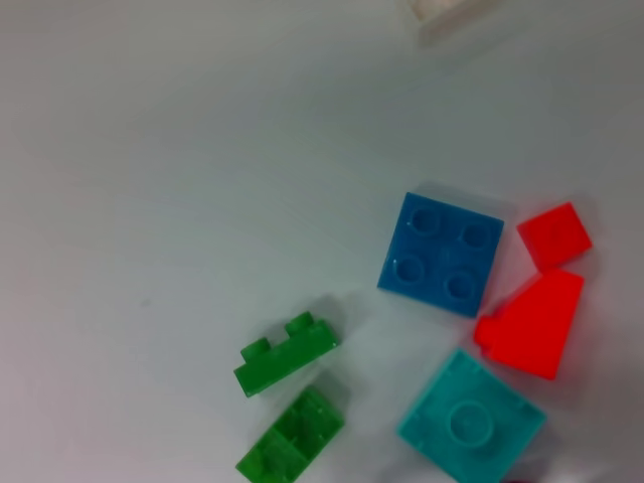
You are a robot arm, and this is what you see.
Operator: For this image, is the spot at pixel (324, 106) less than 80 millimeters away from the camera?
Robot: No
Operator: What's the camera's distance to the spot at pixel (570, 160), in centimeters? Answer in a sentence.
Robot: Looking through the camera, the spot at pixel (570, 160) is about 19.4 centimeters away.
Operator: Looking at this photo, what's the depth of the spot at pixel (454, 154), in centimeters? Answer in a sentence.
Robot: The distance between the lens and the spot at pixel (454, 154) is 19.6 centimeters.
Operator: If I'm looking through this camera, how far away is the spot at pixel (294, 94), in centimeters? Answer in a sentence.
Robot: The spot at pixel (294, 94) lies at roughly 20.1 centimeters from the camera.
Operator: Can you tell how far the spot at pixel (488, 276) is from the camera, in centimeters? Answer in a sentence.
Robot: Relative to the camera, the spot at pixel (488, 276) sits at a depth of 18.2 centimeters.
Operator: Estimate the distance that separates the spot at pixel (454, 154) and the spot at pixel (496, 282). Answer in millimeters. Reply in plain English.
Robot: Straight-line distance, the spot at pixel (454, 154) to the spot at pixel (496, 282): 43 millimeters.
